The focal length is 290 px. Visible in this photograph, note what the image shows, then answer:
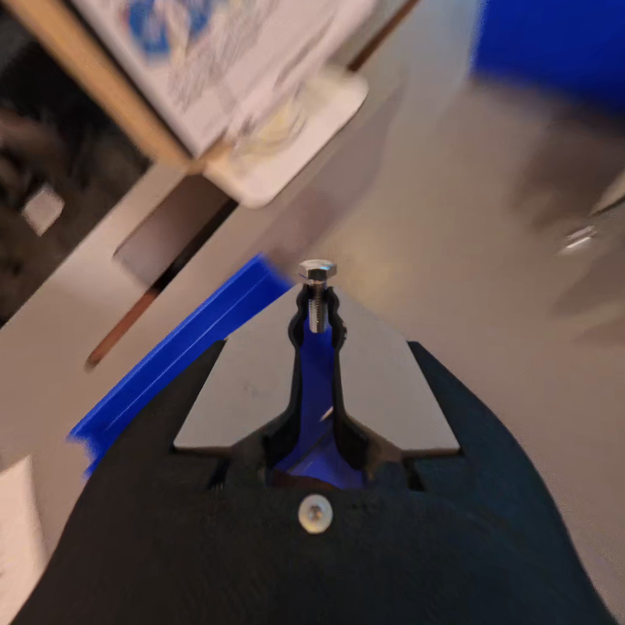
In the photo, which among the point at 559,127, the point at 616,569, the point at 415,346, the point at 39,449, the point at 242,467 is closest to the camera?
the point at 242,467

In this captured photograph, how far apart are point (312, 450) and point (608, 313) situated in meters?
0.312

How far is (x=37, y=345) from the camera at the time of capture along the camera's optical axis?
40.7 cm

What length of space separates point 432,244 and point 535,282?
0.355 feet

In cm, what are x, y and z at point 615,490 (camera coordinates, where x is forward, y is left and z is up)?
(22.8, -24.8, -14.5)

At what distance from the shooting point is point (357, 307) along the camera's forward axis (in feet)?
0.372

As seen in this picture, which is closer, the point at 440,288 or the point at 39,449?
the point at 440,288

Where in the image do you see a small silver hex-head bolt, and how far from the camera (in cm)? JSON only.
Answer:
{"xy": [317, 297], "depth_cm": 14.3}

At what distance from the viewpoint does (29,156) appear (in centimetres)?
186.1

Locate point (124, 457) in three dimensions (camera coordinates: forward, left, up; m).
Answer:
(0.063, 0.040, -0.031)

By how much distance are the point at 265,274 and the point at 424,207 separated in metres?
0.209

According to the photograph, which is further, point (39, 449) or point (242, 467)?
point (39, 449)

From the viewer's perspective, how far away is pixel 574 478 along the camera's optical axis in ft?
0.776

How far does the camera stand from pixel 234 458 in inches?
2.48

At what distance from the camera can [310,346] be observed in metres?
0.319

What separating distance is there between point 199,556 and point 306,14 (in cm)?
36.7

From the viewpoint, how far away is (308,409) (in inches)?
11.85

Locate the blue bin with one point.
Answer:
(183, 360)

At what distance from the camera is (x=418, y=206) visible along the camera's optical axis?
13.35 inches
